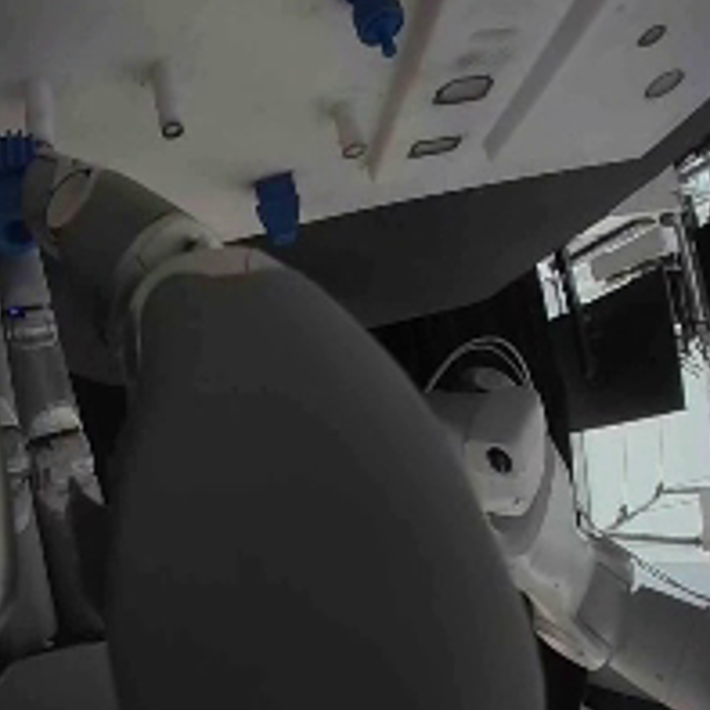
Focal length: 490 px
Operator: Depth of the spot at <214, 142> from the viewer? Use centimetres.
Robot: 17.5
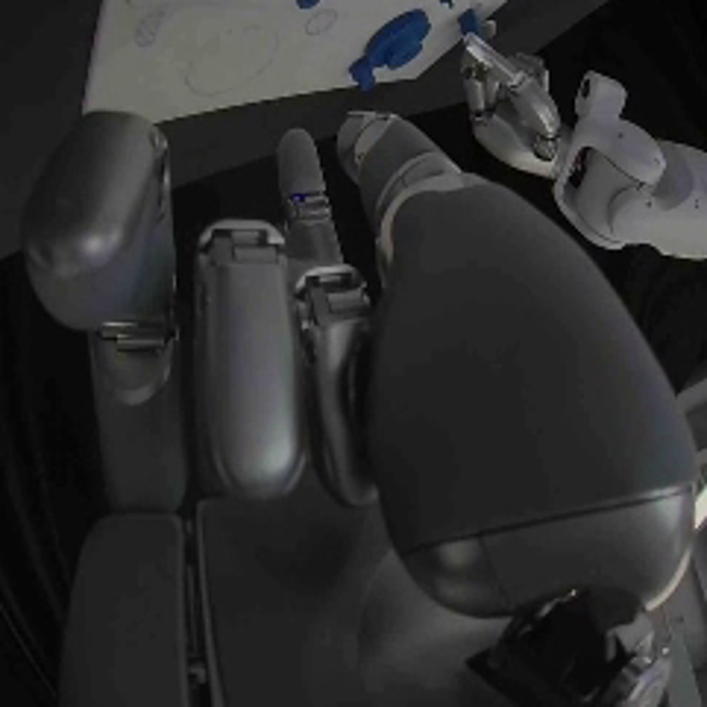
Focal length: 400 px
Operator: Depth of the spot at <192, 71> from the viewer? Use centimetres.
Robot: 19.5
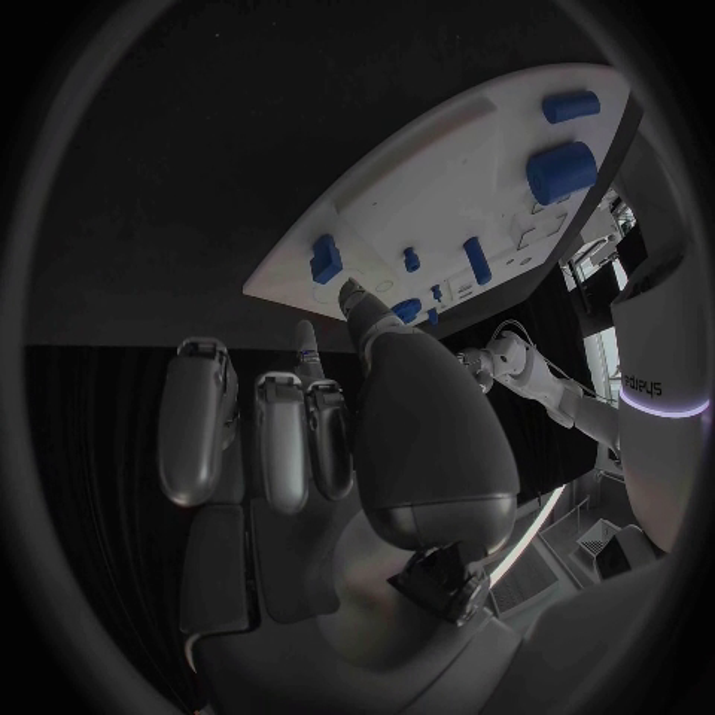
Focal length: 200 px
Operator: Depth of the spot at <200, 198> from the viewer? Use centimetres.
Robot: 8.3
